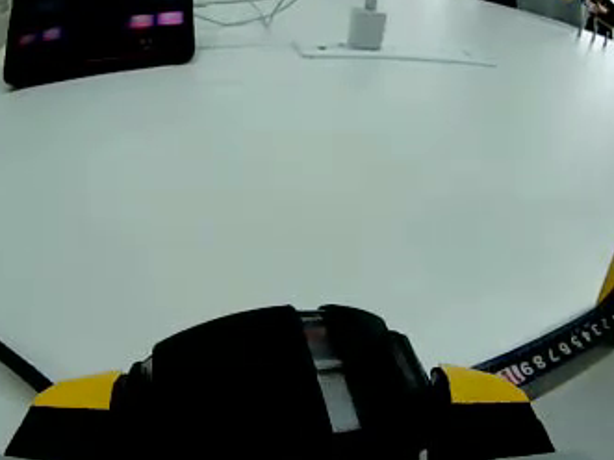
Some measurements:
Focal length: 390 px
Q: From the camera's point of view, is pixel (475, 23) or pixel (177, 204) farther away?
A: Pixel (475, 23).
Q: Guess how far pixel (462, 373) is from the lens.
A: 0.099 m.
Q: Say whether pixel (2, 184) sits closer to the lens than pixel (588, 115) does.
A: Yes.
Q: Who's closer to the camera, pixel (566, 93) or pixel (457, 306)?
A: Pixel (457, 306).
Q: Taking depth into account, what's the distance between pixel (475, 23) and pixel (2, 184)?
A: 0.895 m.
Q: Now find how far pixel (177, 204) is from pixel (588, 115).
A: 0.543 m.
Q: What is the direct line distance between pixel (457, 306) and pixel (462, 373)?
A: 0.108 m.
